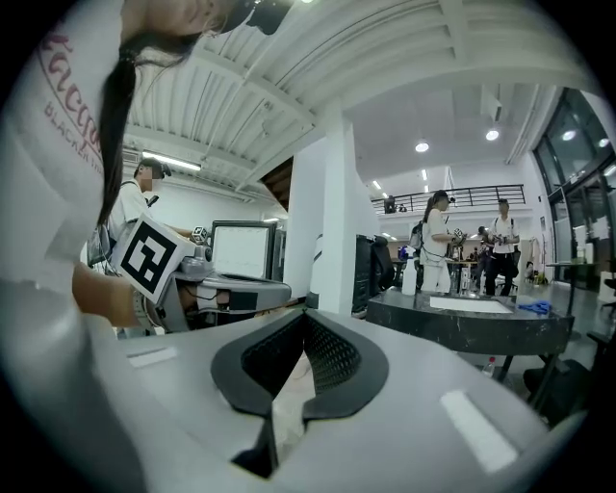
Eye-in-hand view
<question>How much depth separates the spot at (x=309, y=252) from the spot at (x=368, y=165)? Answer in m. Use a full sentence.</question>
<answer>The spot at (x=368, y=165) sits deeper in the scene than the spot at (x=309, y=252), by 4.06 meters.</answer>
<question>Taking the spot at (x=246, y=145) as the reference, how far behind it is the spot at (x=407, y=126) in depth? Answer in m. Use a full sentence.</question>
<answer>Compared with the spot at (x=246, y=145), the spot at (x=407, y=126) is farther from the lens by 1.37 meters.</answer>
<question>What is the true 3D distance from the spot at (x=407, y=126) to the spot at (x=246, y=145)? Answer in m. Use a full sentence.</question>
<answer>The distance of the spot at (x=407, y=126) from the spot at (x=246, y=145) is about 5.11 meters.</answer>
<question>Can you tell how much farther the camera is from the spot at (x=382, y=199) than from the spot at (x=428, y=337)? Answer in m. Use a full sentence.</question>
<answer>With the spot at (x=428, y=337) set to zero depth, the spot at (x=382, y=199) sits at 5.91 meters.</answer>
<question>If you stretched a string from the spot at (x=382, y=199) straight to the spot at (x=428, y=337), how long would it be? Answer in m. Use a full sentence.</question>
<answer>The 3D distance between the spot at (x=382, y=199) and the spot at (x=428, y=337) comes to 7.09 meters.</answer>
